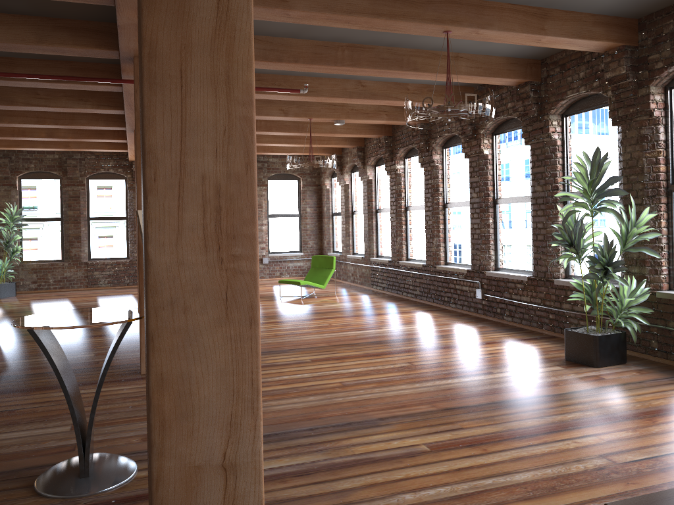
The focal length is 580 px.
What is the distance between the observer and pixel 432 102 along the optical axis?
16.1ft

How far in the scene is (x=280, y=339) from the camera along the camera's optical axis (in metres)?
7.25

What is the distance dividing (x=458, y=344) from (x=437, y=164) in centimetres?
398

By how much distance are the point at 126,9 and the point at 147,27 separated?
336 centimetres

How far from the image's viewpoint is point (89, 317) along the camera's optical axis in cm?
327

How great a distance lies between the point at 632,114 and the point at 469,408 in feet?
11.7

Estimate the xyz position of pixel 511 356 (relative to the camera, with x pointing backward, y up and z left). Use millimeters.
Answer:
(-6077, -1361, -1821)

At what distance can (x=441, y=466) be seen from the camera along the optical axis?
336 centimetres

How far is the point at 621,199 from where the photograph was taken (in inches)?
242

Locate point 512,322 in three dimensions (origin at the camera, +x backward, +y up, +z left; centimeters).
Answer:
(-790, -132, -238)

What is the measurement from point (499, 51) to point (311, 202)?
951 cm

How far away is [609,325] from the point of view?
6292 millimetres

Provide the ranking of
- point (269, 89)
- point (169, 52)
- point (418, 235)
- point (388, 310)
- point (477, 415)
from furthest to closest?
point (418, 235), point (388, 310), point (269, 89), point (477, 415), point (169, 52)

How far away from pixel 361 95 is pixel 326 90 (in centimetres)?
51

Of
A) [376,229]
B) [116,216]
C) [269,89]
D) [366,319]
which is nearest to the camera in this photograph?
[269,89]

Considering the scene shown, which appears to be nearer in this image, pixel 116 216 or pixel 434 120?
pixel 434 120

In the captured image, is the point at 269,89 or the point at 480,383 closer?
the point at 480,383

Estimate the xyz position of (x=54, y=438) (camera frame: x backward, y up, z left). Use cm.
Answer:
(-396, -145, 191)

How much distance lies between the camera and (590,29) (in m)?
5.60

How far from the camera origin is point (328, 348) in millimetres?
6673

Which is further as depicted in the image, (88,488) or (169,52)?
(88,488)

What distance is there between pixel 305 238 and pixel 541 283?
30.1ft

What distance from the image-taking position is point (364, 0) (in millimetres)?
4837
